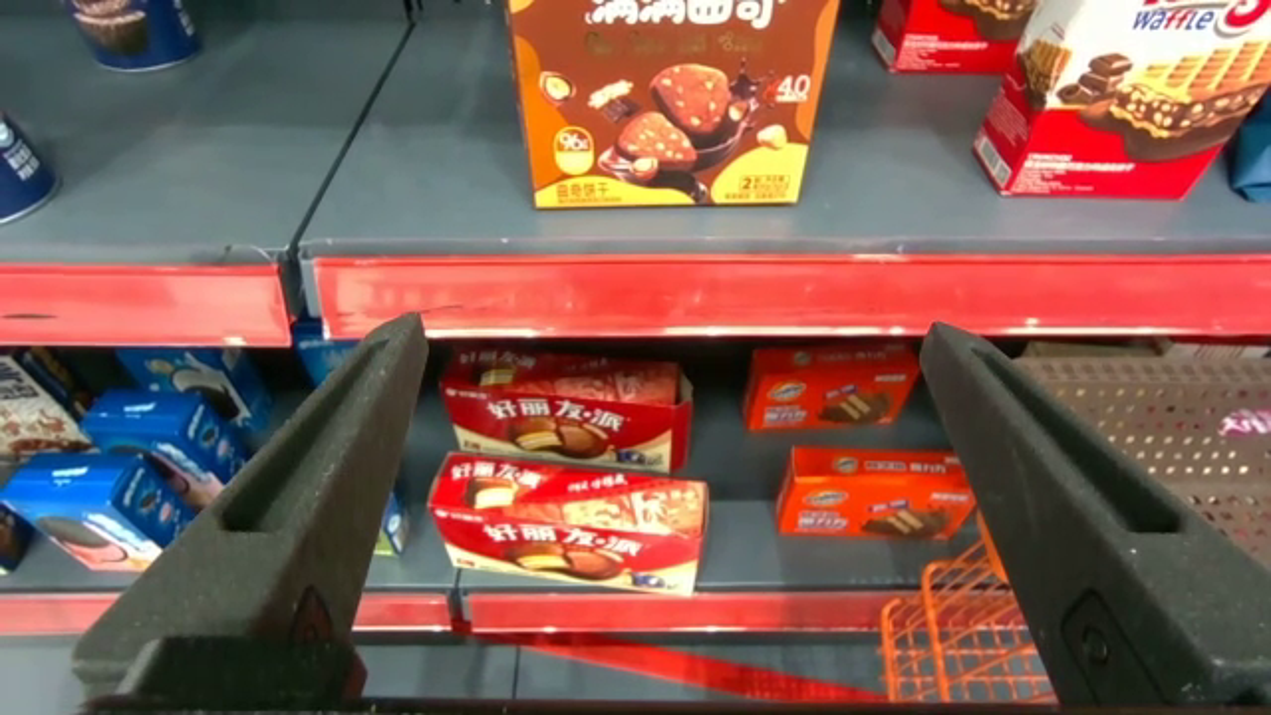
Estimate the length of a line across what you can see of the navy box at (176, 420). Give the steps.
True size ≈ 6.7 cm
Opposite edges: (150, 462), (194, 393)
Apparent size = √((194 - 150)² + (462 - 393)²) = 82 px
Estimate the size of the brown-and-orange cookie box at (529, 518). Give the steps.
True size ≈ 21.9 cm
Opposite edges: (430, 506), (702, 540)
Apparent size = √((702 - 430)² + (540 - 506)²) = 274 px
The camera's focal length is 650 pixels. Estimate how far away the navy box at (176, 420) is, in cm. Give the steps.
Distance from the camera = focal length × true size / apparent size = 650 × 6.7 / 82 = 53.1 cm
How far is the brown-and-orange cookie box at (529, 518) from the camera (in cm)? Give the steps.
Distance from the camera = focal length × true size / apparent size = 650 × 21.9 / 274 = 52.0 cm
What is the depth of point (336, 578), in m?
0.082
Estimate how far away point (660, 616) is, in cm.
60.1
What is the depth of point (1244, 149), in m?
0.323
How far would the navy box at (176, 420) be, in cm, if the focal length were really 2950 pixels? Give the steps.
Distance from the camera = focal length × true size / apparent size = 2950 × 6.7 / 82 = 241.0 cm
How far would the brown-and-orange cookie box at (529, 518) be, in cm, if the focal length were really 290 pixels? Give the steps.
Distance from the camera = focal length × true size / apparent size = 290 × 21.9 / 274 = 23.2 cm
